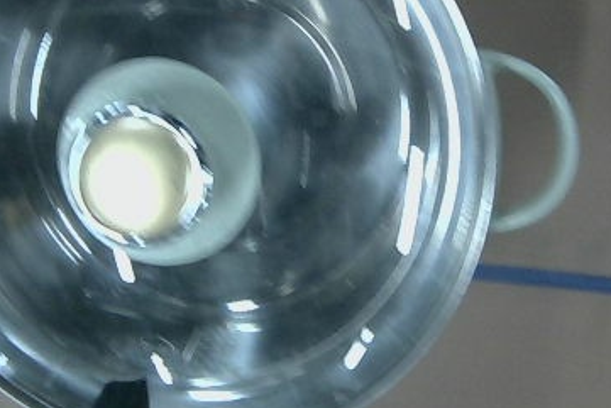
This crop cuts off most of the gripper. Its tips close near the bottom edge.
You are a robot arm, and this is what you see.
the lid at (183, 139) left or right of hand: left
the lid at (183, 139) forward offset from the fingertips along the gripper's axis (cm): 9.3
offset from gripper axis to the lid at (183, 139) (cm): 5.8 to the left, 4.0 up
